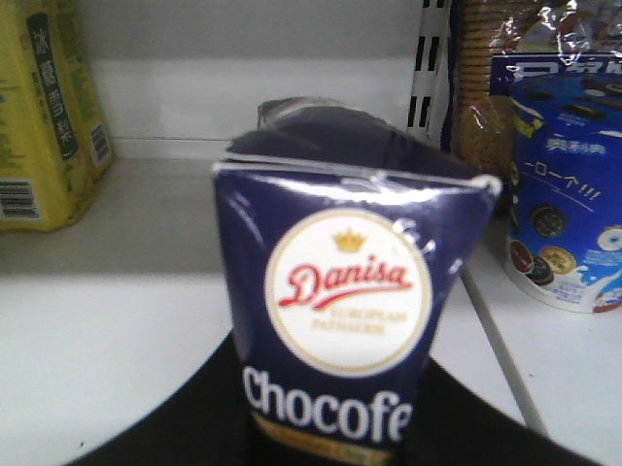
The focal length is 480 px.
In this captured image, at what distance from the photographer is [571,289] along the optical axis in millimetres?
253

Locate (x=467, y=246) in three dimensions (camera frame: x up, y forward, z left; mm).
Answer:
(-4, 68, -22)

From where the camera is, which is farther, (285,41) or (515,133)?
(285,41)

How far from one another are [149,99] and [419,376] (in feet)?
1.27

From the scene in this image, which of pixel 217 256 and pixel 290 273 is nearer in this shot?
pixel 290 273

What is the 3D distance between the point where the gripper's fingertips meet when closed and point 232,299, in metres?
0.05

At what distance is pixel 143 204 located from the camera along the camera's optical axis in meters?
0.37

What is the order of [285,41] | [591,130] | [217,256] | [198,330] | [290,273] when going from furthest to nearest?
[285,41] → [217,256] → [198,330] → [591,130] → [290,273]

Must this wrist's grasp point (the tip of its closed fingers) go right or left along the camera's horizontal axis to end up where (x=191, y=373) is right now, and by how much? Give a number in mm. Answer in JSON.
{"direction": "left", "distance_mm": 57}

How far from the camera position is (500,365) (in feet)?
0.77

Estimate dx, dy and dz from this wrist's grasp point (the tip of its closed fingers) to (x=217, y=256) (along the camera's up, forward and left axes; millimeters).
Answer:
(3, 189, 61)

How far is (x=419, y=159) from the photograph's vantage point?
0.07 m

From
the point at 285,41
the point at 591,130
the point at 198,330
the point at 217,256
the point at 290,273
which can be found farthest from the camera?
the point at 285,41

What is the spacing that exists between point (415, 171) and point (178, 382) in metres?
0.19

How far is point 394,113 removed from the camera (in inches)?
16.38

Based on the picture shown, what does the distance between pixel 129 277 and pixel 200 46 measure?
199 millimetres

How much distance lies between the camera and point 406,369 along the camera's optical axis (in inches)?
2.88

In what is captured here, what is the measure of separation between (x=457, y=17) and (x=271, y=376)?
317mm

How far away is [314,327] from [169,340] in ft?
0.65

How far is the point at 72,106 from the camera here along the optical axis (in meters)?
0.34

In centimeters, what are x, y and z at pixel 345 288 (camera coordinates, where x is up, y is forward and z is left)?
(-1.1, 6.9, -0.5)

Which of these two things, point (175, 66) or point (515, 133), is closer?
point (515, 133)

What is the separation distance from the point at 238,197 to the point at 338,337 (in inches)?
0.98

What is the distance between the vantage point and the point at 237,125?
0.42m

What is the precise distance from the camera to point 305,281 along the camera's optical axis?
68 mm

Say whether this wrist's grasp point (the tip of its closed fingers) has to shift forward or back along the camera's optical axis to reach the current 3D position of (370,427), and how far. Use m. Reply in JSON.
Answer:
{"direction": "back", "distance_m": 0.047}

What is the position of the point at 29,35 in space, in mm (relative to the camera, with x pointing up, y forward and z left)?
(107, 286, 168)
